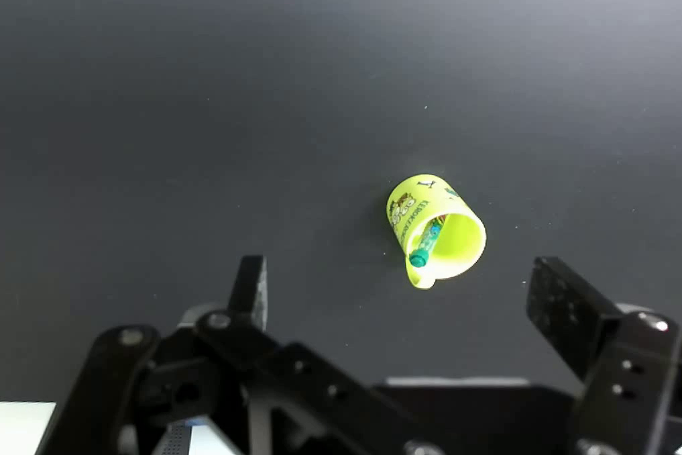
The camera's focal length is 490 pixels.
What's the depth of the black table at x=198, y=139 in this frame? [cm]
53.7 centimetres
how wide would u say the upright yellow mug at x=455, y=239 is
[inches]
3.2 inches
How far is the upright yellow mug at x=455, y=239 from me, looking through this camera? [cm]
56.4 centimetres
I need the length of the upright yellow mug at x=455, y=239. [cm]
12.4 centimetres
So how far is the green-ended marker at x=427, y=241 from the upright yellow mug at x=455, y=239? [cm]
5.6 centimetres
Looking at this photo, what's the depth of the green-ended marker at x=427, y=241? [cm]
52.6 centimetres
